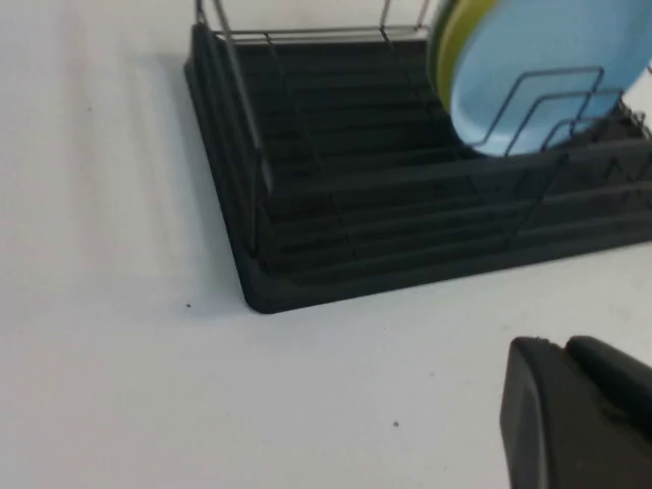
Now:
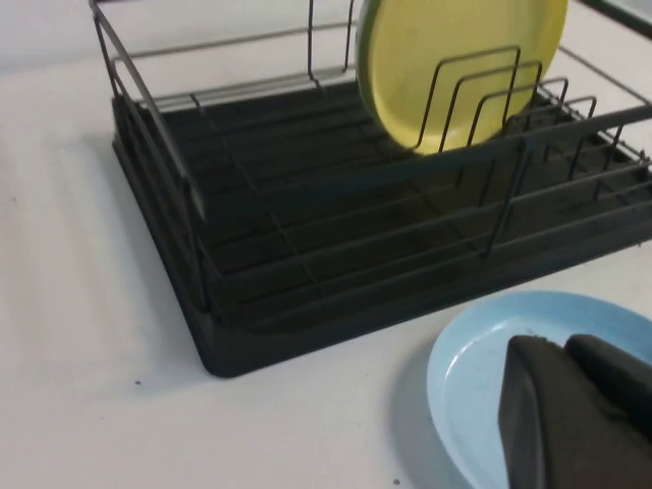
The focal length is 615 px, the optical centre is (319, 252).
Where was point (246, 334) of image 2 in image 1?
[286, 282]
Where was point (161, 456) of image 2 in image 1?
[202, 372]
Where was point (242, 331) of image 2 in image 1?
[283, 278]
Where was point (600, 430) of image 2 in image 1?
on the gripper
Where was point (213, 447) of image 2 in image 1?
[246, 372]
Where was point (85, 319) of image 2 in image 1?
[147, 238]
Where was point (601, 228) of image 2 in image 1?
[624, 230]
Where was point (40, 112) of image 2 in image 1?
[116, 18]
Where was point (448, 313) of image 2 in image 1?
[466, 288]
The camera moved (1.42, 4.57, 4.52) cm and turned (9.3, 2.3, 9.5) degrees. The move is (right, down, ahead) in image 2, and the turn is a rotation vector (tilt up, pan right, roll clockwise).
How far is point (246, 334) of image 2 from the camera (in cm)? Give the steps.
Match in image 1: (286, 282)
Lens distortion: small
Without the rotation = (286, 282) rotated by (-9.3, -2.3, -9.5) degrees = (274, 391)
Parallax in y = 391 - 334 = 57 px
Pixels from centre = 391 - 252 = 139 px
Depth = (focal length · move down - pixels from centre · move ahead) / parallax = (615 · 4.57 - 139 · 4.52) / 57 = (2810.55 - 628.28) / 57 = 2182.27 / 57 = 38.3 cm
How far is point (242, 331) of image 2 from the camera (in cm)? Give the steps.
Match in image 1: (283, 278)
Lens distortion: small
Without the rotation = (283, 278) rotated by (-9.3, -2.3, -9.5) degrees = (271, 387)
Parallax in y = 387 - 331 = 56 px
Pixels from centre = 387 - 252 = 135 px
Depth = (focal length · move down - pixels from centre · move ahead) / parallax = (615 · 4.57 - 135 · 4.52) / 56 = (2810.55 - 610.2) / 56 = 2200.35 / 56 = 39.3 cm
